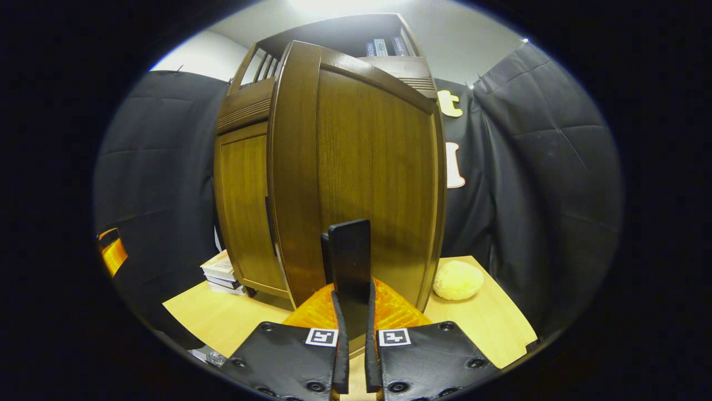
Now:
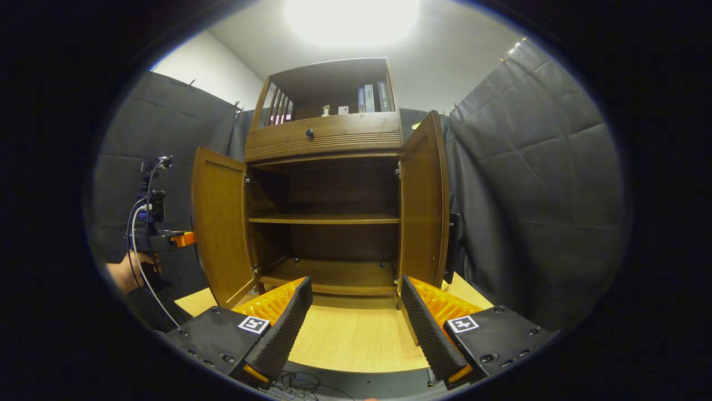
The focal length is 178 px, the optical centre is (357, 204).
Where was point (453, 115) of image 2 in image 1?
[478, 85]
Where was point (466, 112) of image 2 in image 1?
[494, 84]
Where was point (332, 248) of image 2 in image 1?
hidden
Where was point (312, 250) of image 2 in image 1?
hidden
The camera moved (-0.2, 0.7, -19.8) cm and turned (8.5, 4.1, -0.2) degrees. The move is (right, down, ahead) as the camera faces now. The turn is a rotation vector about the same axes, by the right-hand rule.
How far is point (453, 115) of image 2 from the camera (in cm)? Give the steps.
Same point in image 1: (478, 85)
Lens distortion: too large to triangulate
Estimated depth ≈ 109.6 cm
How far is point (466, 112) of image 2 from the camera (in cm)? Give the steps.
Same point in image 1: (494, 84)
Lens distortion: too large to triangulate
Estimated depth ≈ 91.7 cm
